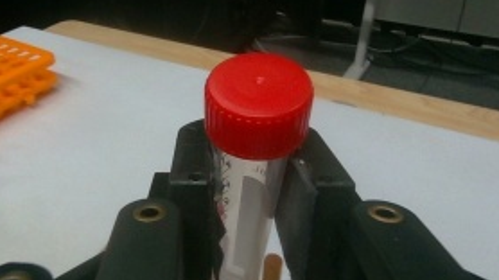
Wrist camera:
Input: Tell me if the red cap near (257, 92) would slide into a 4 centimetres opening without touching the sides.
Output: Yes.
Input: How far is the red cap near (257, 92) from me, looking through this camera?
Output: Roughly 0.071 metres from the viewpoint.
